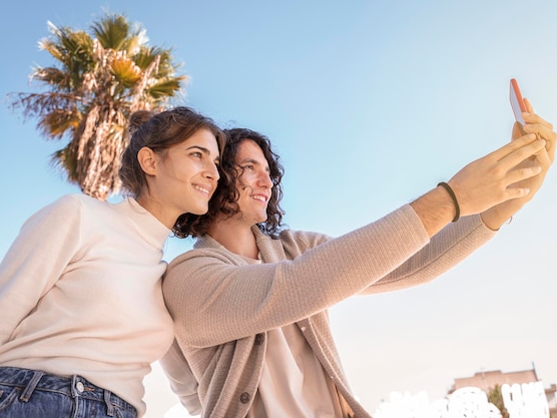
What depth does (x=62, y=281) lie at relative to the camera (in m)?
1.83

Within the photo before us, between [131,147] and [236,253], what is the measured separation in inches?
27.9

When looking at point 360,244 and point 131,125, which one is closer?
point 360,244

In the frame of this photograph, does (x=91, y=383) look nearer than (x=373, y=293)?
Yes

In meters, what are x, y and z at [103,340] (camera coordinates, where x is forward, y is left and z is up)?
(1.82, 0.57, -0.43)

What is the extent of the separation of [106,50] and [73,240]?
9.20m

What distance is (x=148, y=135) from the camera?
2.56 meters

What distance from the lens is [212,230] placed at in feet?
9.22

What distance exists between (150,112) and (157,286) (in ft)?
3.75

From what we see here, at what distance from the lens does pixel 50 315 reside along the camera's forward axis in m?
1.77

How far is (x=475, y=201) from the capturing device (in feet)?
5.74

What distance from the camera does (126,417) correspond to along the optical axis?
71.6 inches

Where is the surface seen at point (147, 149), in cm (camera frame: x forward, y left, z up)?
(251, 59, 27)

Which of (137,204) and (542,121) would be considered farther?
(137,204)

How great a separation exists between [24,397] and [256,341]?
2.87ft

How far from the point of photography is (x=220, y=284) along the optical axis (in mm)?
2035

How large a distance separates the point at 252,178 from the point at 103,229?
996 millimetres

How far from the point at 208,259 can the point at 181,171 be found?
0.40 metres

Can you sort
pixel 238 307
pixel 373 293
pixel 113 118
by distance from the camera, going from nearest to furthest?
pixel 238 307 < pixel 373 293 < pixel 113 118

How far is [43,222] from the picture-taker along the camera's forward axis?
73.6 inches

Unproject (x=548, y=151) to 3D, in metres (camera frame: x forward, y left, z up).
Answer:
(2.06, -0.99, 0.21)

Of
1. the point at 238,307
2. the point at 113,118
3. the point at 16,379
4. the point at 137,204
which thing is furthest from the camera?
the point at 113,118

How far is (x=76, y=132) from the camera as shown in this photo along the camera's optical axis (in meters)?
9.97
